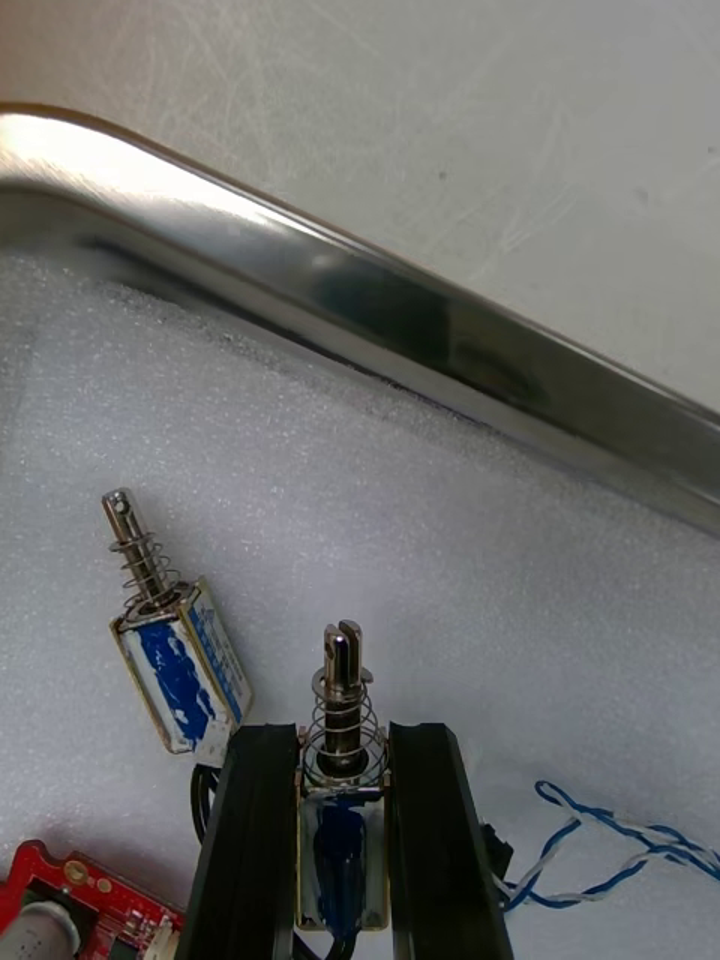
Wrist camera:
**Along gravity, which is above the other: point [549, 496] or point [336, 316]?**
point [336, 316]

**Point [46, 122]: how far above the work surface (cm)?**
around 3.1 centimetres

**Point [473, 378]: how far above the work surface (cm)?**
around 2.8 centimetres

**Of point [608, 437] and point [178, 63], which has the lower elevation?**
point [178, 63]

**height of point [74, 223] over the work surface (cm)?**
around 2.2 centimetres

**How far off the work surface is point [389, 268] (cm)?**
around 2.9 centimetres

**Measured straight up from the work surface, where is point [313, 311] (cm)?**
around 2.8 centimetres

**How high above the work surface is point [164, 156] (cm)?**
around 3.0 centimetres

